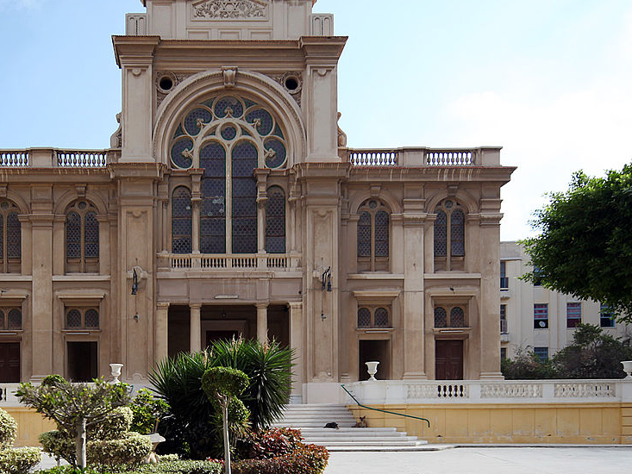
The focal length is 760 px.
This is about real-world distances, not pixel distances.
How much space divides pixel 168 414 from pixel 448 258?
62.2 feet

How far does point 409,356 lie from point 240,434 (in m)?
17.7

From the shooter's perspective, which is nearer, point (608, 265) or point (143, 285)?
point (608, 265)

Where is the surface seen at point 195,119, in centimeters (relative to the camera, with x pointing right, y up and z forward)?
(-511, 498, 3169)

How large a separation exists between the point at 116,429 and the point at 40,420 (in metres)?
13.8

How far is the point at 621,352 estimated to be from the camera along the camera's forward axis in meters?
43.9

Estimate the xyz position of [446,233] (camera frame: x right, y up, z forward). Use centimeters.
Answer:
(551, 13, 3269)

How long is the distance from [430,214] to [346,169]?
4234mm

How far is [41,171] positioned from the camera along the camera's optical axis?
3026 cm

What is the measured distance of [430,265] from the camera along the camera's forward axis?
32247 millimetres

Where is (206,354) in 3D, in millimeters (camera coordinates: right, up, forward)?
(-2471, -2650, 16891)

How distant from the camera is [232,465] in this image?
14.6 meters

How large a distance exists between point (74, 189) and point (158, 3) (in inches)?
340

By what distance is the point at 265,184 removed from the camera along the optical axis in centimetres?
3143

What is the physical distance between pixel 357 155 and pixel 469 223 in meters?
5.54

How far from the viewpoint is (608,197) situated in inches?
483

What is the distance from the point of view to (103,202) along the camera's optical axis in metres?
30.9

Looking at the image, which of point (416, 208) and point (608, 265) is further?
point (416, 208)

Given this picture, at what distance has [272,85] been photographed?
3140 centimetres

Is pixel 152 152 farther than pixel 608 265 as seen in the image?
Yes

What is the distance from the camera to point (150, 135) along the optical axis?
30.4 meters
